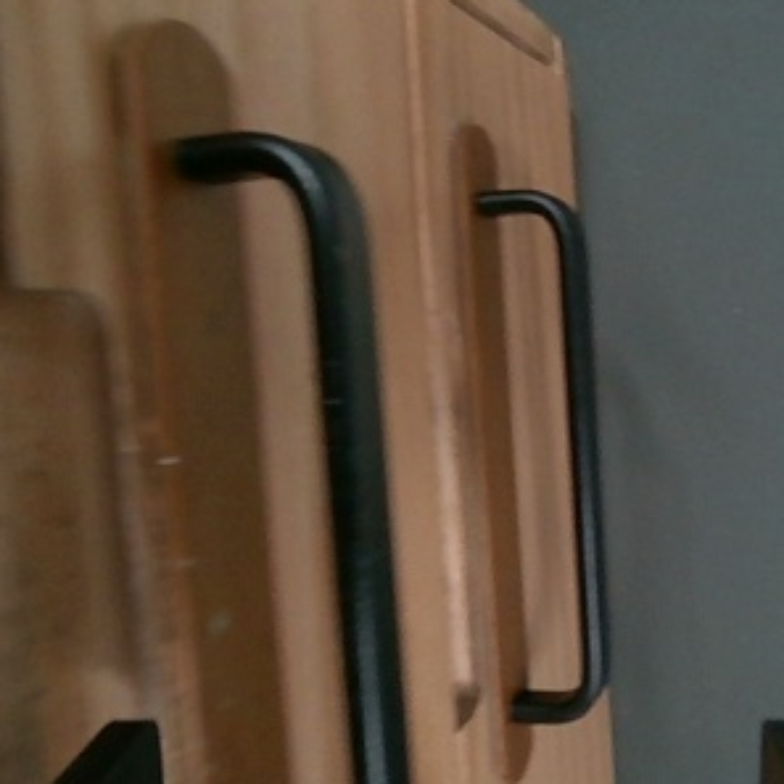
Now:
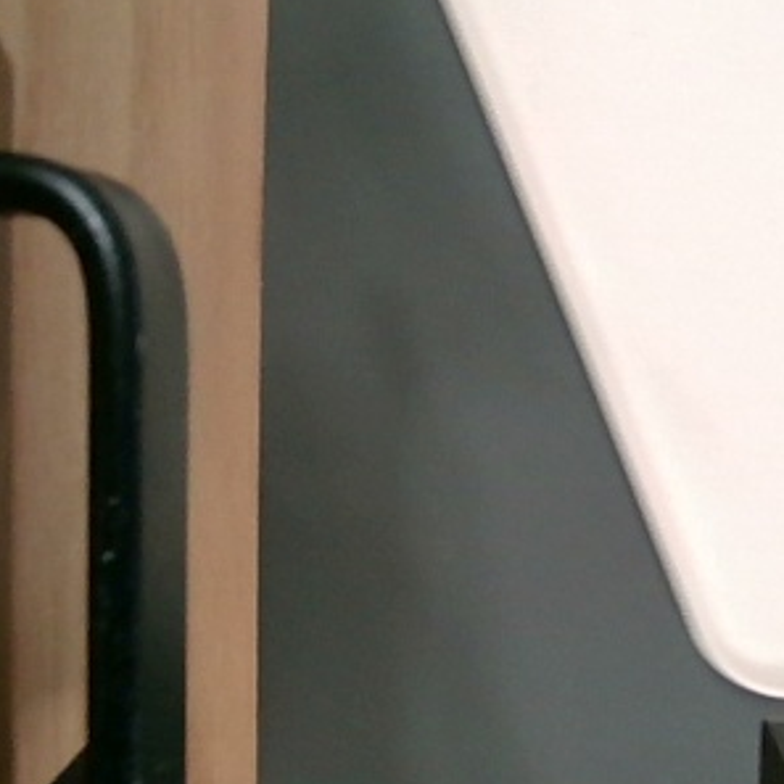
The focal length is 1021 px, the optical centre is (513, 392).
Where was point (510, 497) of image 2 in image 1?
out of view
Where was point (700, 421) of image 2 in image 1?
out of view
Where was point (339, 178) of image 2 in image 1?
[694, 126]
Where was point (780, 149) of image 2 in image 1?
out of view
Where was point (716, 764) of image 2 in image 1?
out of view
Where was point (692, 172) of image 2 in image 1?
out of view
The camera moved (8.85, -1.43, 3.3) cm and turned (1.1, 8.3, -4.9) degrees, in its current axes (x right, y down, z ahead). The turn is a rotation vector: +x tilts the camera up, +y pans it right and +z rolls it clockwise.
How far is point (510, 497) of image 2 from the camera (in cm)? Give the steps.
Same point in image 1: out of view, so can't triangulate
Depth by eye ≈ 38.6 cm
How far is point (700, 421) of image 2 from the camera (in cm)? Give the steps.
Same point in image 1: out of view, so can't triangulate
Depth by eye ≈ 36.9 cm
